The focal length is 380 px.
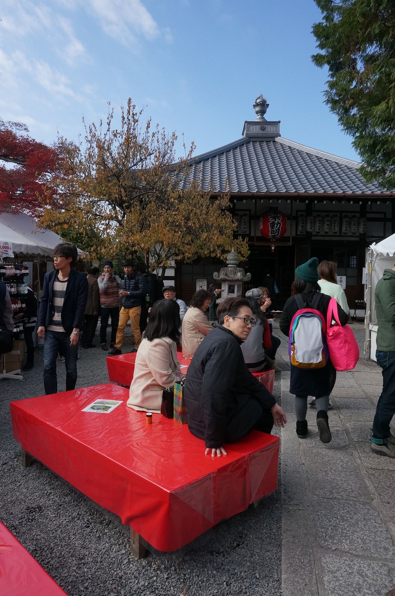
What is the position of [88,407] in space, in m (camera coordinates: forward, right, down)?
(3.23, -0.94, 0.94)

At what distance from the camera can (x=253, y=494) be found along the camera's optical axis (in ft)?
7.86

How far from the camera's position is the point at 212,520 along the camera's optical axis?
2.13 metres

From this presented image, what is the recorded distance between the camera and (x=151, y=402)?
10.2 ft

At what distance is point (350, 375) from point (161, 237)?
14.3ft

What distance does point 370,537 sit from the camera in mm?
2299

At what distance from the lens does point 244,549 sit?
87.5 inches

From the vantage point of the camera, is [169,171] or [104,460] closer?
[104,460]

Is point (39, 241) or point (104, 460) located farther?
point (39, 241)

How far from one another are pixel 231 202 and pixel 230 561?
10594mm

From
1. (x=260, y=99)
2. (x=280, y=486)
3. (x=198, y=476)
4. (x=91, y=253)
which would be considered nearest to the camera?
(x=198, y=476)

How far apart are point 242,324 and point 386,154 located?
5286 mm

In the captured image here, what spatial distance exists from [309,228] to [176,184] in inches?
191

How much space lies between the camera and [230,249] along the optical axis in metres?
10.1

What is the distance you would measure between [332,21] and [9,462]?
7.55 meters

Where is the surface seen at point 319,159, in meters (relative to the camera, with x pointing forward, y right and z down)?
(14.85, 4.83, -5.48)

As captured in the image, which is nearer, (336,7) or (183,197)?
(336,7)

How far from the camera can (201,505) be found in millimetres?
2059

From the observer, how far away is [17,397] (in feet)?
16.6

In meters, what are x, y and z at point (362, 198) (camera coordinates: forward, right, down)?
(11.16, 4.92, -2.95)

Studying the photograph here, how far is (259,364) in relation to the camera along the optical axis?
4516mm

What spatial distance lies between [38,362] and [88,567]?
561 cm

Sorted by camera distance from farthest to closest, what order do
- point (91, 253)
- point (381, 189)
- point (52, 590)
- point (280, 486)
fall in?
point (381, 189)
point (91, 253)
point (280, 486)
point (52, 590)
